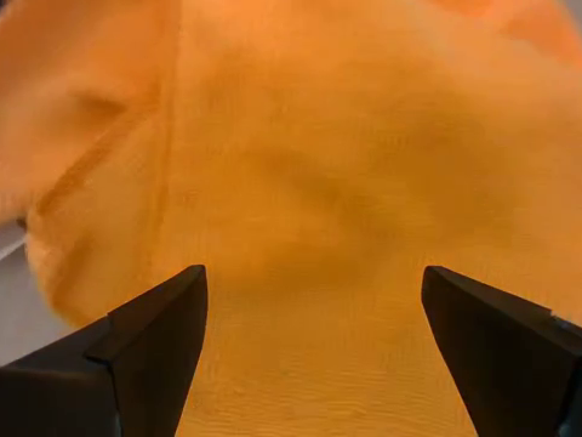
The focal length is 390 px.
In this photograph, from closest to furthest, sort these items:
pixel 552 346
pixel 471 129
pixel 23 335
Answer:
pixel 552 346
pixel 23 335
pixel 471 129

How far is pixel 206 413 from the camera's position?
0.115 m

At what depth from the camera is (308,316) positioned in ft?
0.406

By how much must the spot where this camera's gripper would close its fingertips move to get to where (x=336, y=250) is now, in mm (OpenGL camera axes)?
(6, 10, -16)

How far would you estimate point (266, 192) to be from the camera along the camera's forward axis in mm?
127

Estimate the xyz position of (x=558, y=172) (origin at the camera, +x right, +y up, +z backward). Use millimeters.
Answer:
(93, 16, -137)

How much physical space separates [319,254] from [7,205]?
3.76 inches

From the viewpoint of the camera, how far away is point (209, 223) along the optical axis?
0.408 feet

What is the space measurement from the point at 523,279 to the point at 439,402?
49mm

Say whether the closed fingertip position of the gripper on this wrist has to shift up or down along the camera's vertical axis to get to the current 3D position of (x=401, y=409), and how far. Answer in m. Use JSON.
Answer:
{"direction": "down", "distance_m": 0.037}

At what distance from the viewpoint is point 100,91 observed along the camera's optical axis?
12.2cm

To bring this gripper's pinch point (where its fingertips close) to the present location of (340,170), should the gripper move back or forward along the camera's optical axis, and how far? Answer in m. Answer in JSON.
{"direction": "forward", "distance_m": 0.020}

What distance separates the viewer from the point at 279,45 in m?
0.134

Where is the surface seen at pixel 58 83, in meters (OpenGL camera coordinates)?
(-0.071, 0.041, -0.117)

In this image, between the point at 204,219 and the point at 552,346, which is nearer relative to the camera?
the point at 552,346

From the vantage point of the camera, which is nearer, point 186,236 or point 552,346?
point 552,346

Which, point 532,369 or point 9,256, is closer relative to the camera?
point 532,369

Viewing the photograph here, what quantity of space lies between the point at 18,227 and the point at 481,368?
0.438 ft

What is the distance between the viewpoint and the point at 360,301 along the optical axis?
0.410 ft

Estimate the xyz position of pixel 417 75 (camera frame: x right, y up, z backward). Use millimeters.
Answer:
(43, 48, -134)

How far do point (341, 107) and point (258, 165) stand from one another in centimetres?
3.4

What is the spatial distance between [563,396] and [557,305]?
3.18 inches

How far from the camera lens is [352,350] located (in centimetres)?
12.1

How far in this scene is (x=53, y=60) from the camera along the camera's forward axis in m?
0.116

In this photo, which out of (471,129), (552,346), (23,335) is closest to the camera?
(552,346)

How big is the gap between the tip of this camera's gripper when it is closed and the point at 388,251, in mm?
32

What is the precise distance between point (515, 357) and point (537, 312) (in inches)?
0.42
